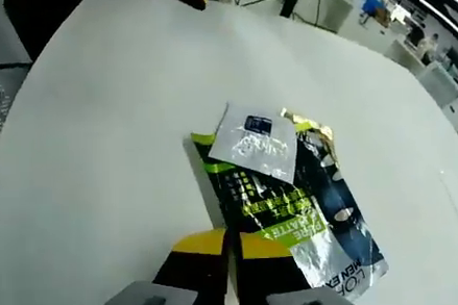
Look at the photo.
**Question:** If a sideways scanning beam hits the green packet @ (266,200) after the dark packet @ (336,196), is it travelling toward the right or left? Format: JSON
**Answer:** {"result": "left"}

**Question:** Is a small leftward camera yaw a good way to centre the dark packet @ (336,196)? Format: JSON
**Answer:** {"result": "no"}

